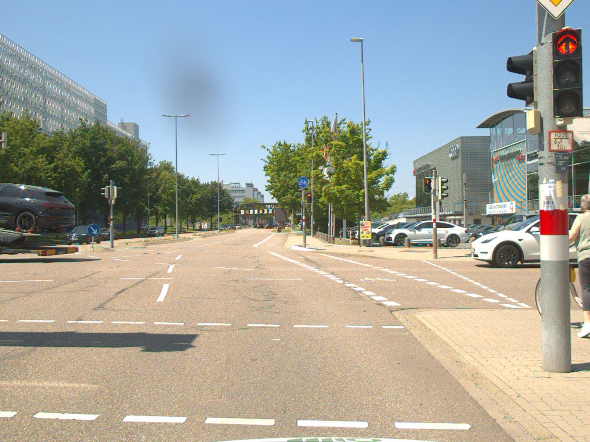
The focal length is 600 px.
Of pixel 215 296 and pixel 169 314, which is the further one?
pixel 215 296

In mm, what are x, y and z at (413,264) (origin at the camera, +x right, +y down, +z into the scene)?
(3871, 1356, 19421)

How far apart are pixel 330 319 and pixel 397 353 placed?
7.22ft

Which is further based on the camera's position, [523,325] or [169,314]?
[169,314]

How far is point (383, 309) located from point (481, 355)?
328 cm

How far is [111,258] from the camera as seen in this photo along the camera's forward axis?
23.7 metres

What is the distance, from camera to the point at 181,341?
7.26 m

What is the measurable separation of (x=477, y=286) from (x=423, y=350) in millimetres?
6750

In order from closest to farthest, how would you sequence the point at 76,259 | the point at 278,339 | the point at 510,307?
1. the point at 278,339
2. the point at 510,307
3. the point at 76,259

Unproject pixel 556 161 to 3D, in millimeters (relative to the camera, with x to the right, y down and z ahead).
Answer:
(21386, -4623, 48446)

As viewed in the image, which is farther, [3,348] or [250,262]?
[250,262]

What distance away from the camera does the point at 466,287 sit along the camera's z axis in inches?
508

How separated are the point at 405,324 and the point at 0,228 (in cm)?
1750

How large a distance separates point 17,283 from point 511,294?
1107cm

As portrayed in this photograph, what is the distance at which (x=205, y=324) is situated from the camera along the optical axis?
333 inches

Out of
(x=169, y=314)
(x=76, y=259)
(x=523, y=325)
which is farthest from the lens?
(x=76, y=259)

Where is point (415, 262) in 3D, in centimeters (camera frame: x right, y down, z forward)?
(416, 135, 2044)

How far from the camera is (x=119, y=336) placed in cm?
751

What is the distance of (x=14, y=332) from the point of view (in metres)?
7.84

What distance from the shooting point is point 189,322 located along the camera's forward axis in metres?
8.63

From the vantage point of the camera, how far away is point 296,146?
65.1 metres

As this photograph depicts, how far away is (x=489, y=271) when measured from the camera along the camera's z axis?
16.7 meters

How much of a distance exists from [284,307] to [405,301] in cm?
234
